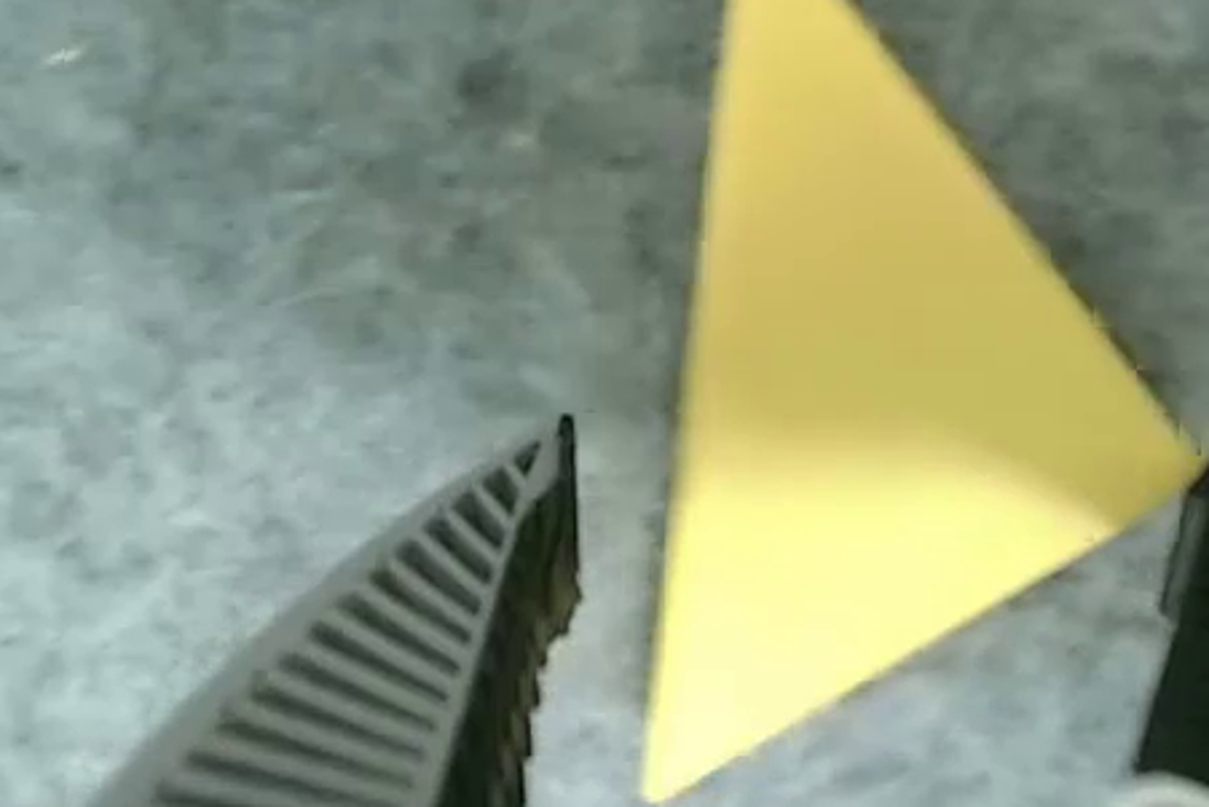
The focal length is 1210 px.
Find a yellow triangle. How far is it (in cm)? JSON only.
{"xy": [918, 430], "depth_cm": 11.8}
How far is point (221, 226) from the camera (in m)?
0.128
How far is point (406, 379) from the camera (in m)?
0.133
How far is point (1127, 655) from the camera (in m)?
0.136
